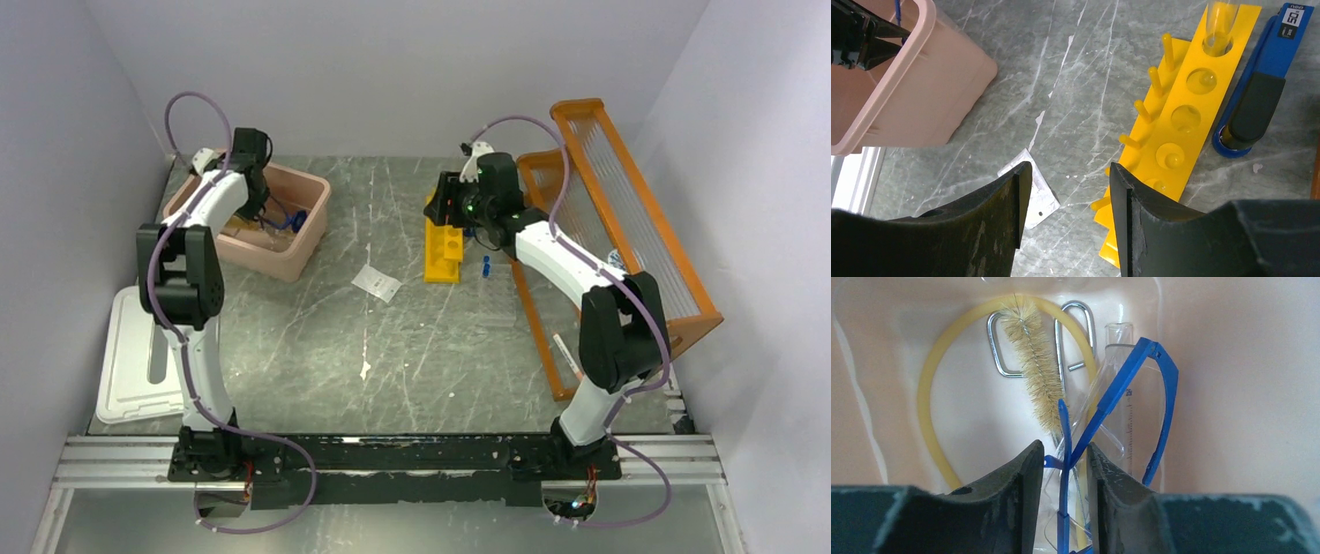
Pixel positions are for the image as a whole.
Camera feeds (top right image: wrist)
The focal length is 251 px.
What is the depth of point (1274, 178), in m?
0.242
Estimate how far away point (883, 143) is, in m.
0.315
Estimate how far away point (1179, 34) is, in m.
0.297
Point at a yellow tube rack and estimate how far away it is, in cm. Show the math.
Pixel: (1189, 115)
Edge pixels: (1148, 74), (1220, 105)
Size in pixels = √((1220 − 1148)² + (105 − 74)²) = 78 px
Actual size ≈ 6.8 cm
Distance from the camera = focal length × actual size ÷ size in pixels = 251 × 6.8 ÷ 78 = 21.9 cm
